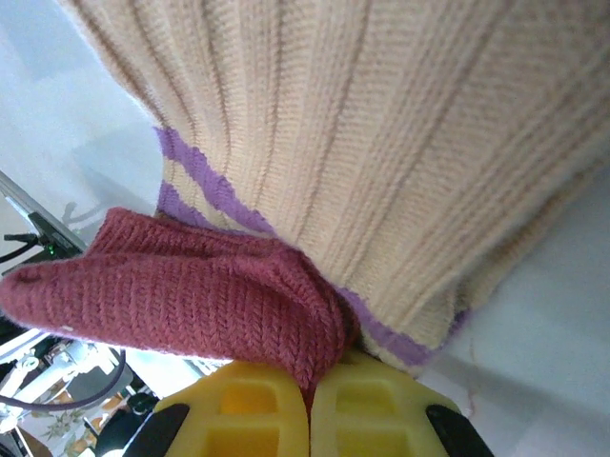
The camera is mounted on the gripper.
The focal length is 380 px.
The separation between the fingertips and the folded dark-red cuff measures 3.7 cm.
